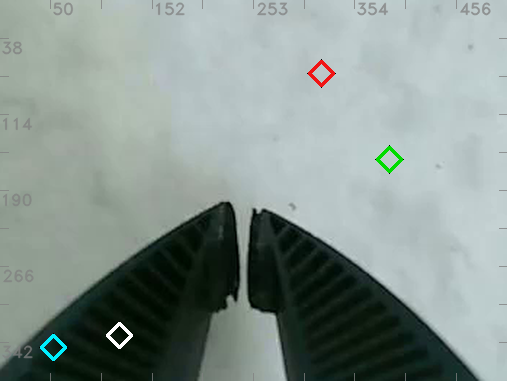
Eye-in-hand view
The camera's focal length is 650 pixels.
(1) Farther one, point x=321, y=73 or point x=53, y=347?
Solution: I think point x=321, y=73.
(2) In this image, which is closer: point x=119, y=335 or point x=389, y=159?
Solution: Closer: point x=119, y=335
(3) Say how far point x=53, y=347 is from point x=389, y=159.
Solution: That's roughly 93 mm.
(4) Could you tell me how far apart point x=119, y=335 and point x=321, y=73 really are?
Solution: Looks like 87 mm.
